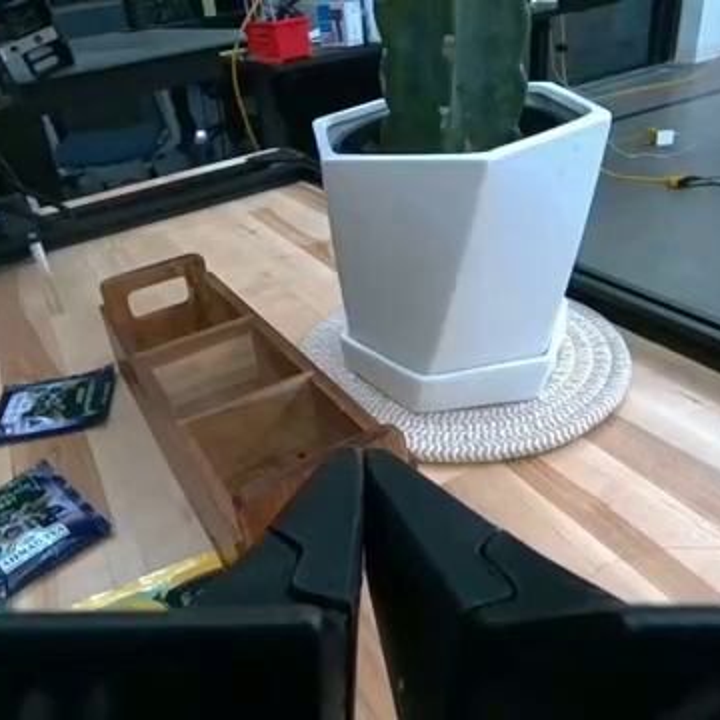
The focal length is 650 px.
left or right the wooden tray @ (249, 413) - left
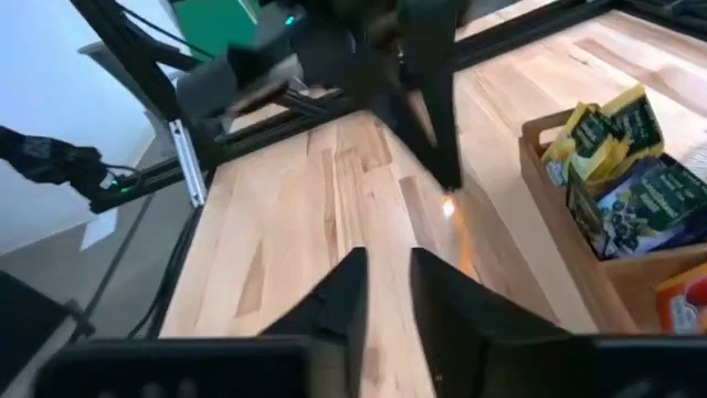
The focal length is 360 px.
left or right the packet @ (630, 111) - right
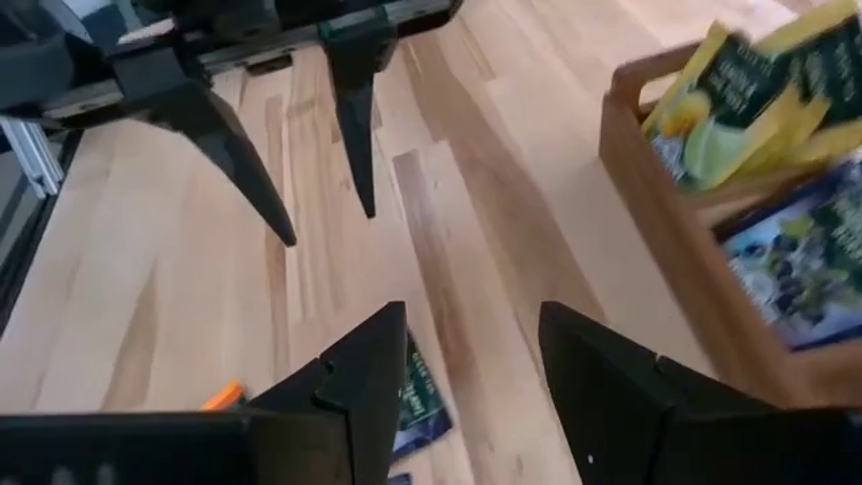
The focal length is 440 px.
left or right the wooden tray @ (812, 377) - right
